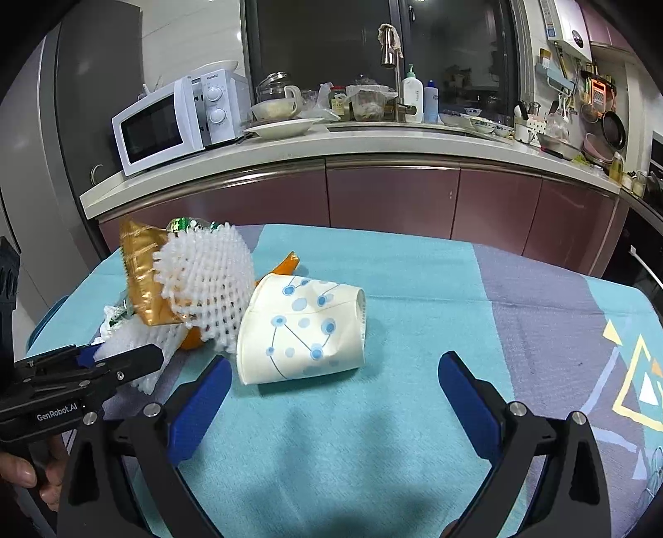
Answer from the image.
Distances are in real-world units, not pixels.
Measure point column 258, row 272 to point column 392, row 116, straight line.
approx. 95.9 cm
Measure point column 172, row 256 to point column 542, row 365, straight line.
approx. 27.5 cm
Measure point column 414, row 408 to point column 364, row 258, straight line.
approx. 16.2 cm
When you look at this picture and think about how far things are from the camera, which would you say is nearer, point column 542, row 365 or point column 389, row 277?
point column 542, row 365
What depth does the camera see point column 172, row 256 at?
approx. 12.9 cm
